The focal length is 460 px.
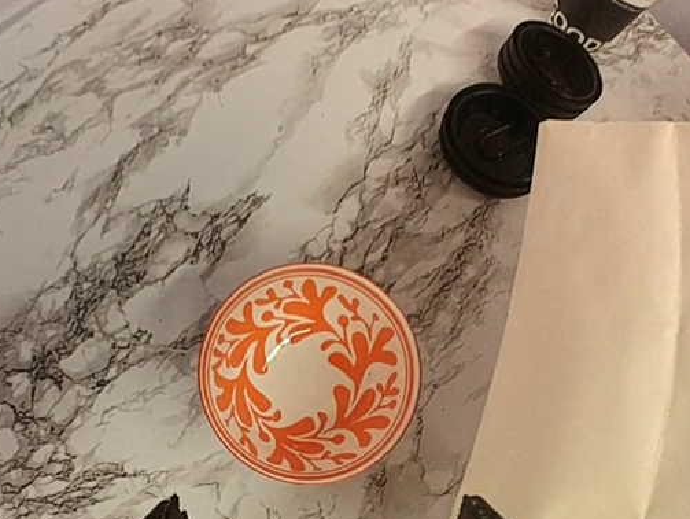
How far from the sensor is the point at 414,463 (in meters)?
0.276

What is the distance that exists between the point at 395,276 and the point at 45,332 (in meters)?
0.243

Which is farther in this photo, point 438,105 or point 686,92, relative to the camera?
point 686,92

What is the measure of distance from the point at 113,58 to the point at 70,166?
0.106 metres

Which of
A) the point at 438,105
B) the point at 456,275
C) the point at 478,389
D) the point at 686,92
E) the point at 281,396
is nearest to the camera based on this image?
the point at 281,396

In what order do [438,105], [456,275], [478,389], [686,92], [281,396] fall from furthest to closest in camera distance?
[686,92] → [438,105] → [456,275] → [478,389] → [281,396]

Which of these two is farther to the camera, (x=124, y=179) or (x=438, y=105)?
(x=438, y=105)

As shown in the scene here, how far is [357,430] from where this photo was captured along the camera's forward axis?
0.249 meters

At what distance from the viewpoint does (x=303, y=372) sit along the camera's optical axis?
0.886ft

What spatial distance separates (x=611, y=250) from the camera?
0.171 meters

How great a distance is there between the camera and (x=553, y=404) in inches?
6.33

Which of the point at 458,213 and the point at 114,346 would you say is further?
the point at 458,213

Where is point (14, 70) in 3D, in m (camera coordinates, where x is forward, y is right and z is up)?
(0.319, -0.293, 0.175)

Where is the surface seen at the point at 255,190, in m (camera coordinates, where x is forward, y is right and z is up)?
(0.314, -0.061, 0.048)

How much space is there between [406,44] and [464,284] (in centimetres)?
21.4

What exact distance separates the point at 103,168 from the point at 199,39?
13.8 centimetres

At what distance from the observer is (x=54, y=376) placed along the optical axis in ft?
0.847

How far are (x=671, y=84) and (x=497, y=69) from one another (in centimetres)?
25.1

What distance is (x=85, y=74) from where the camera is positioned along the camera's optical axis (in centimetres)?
32.6

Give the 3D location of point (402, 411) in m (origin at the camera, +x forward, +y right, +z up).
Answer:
(0.234, 0.031, -0.079)

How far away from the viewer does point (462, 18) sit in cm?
39.4

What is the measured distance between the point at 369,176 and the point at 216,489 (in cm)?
23.6

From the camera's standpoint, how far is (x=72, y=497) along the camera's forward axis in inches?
9.34
